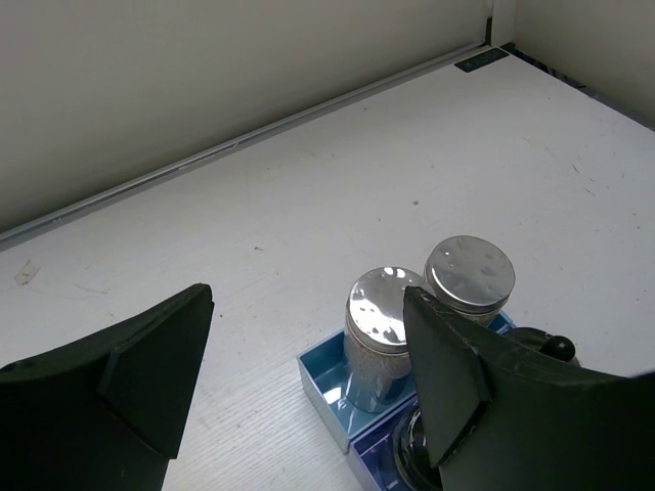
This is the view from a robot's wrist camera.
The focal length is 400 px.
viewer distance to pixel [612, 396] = 4 cm
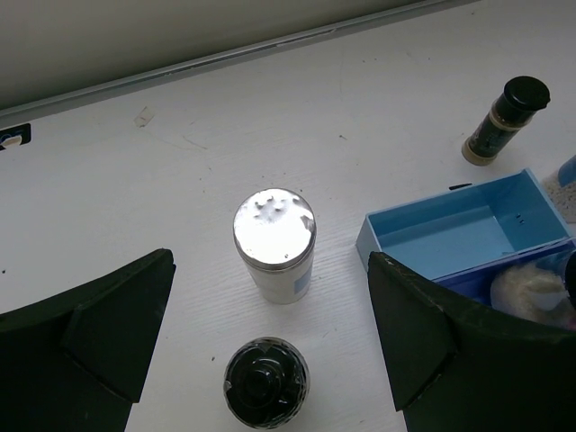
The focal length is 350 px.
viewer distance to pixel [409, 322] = 10 cm
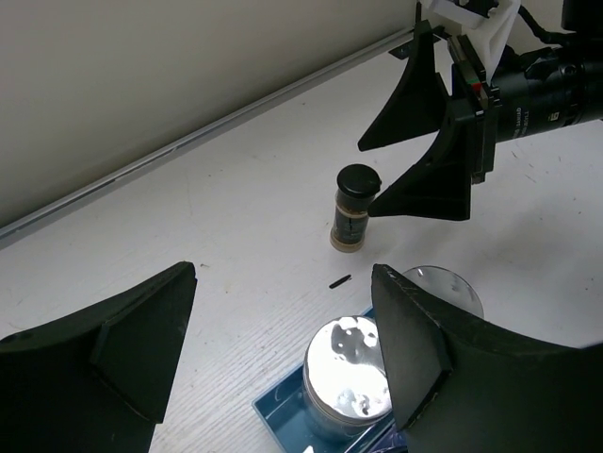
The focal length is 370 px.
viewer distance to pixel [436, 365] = 8 cm
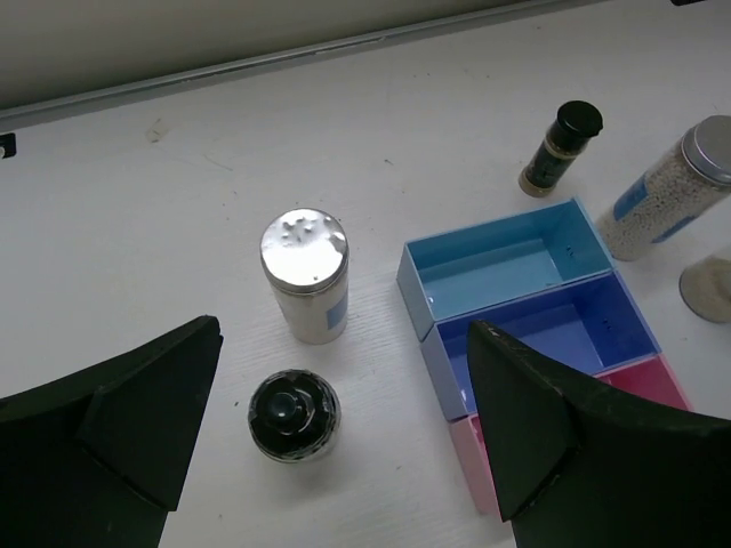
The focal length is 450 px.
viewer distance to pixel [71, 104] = 53 cm
